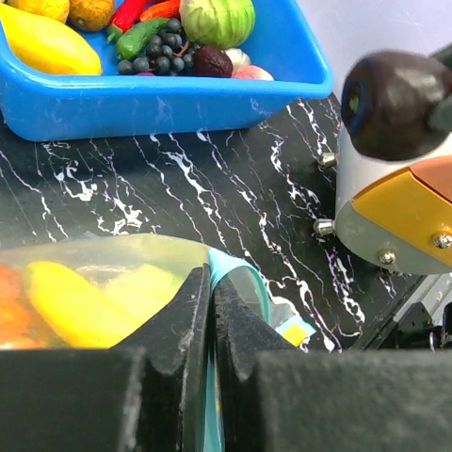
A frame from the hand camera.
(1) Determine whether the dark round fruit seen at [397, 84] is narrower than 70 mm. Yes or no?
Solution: Yes
